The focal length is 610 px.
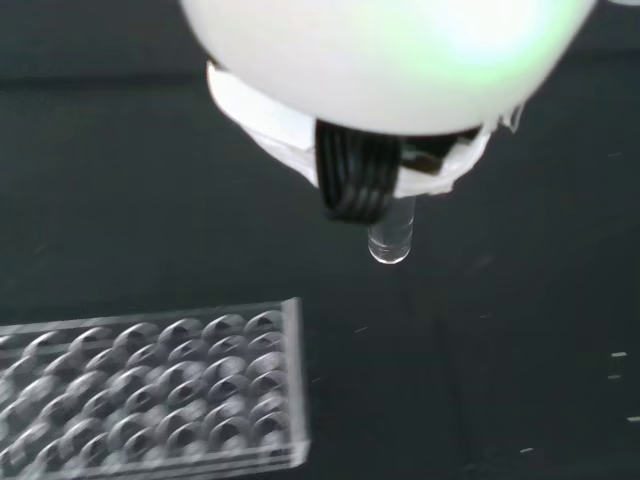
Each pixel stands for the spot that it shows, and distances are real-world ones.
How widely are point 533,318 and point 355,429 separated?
0.515ft

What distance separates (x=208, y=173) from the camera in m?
0.481

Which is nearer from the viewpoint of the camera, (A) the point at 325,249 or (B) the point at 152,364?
(B) the point at 152,364

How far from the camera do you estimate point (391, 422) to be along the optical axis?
0.403 metres

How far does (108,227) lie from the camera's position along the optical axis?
17.74 inches

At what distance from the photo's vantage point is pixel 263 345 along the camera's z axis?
417 millimetres

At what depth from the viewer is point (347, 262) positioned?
456 millimetres

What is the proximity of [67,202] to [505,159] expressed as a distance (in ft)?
1.151

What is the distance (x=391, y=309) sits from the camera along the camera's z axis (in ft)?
1.451

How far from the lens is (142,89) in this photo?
0.513 metres

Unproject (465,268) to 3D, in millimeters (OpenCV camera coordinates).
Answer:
(108, 21, 464)

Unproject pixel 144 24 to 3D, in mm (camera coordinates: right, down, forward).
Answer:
(-158, -192, 546)

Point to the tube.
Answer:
(390, 237)

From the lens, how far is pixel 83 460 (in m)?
0.371

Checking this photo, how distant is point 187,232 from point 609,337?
1.045 feet

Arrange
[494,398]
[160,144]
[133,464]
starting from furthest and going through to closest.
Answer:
[160,144] > [494,398] > [133,464]

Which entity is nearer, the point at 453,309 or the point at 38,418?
the point at 38,418

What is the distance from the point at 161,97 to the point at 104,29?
0.299 ft
